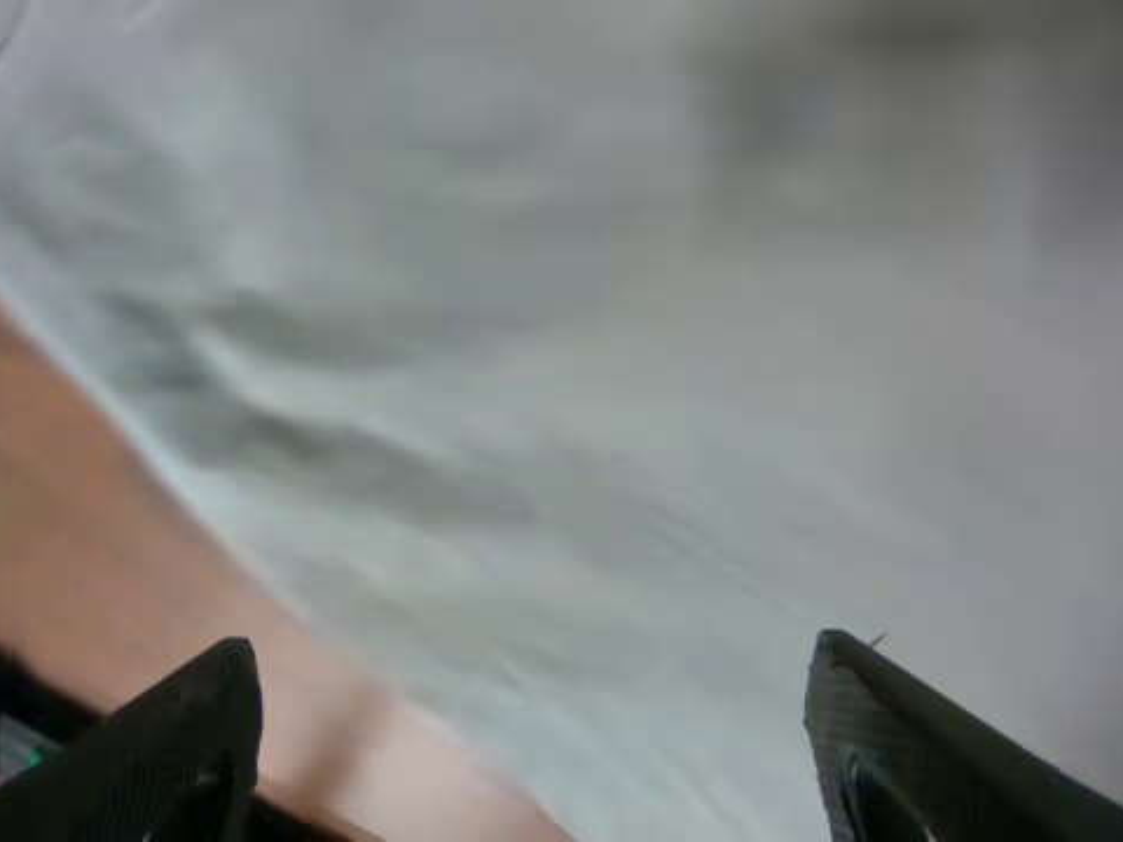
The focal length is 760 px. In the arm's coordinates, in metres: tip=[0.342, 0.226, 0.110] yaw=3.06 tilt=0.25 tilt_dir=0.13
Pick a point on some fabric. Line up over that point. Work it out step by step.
Fabric: at (667, 330)
Where the gripper would land: (644, 336)
Gap right in the picture ≈ 0.006 m
Gap up in the picture ≈ 0.002 m
Picture right, in the arm's axes = (cos(yaw), sin(yaw)) = (cos(3.06), sin(3.06)) = (-0.997, 0.082)
Picture up, in the arm's axes = (-sin(yaw), cos(yaw)) = (-0.082, -0.997)
Move = gap right × picture right + gap up × picture up = 0.006 × (-0.997, 0.082) + 0.002 × (-0.082, -0.997) = (-0.006, -0.002) m
Goal = tip + move = (0.342, 0.226) + (-0.006, -0.002) = (0.336, 0.224) m
Length of the move = √((-0.006)² + (-0.002)²) = 0.006 m
Already lined up (within 0.02 m)? 0.006 < 0.02, so yes
